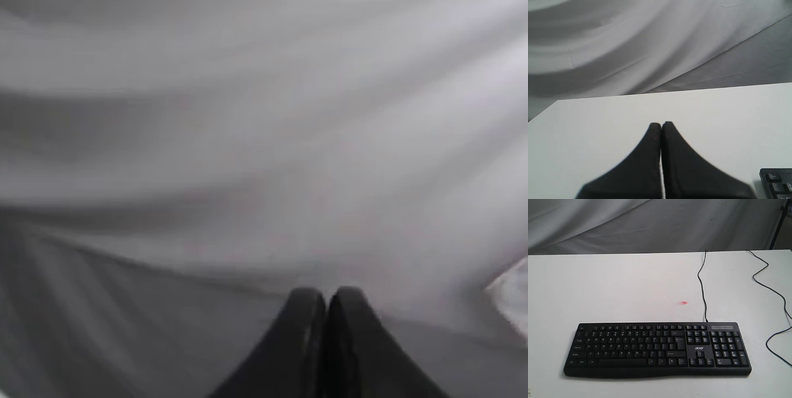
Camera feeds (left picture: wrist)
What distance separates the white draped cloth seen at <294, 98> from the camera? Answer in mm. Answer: 1023 mm
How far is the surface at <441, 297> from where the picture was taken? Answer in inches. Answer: 39.3 in
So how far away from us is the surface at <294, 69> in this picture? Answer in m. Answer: 1.008 m
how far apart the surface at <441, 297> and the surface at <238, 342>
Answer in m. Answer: 0.412 m
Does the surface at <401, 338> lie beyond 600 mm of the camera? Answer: yes
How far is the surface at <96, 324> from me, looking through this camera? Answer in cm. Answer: 133.5 cm
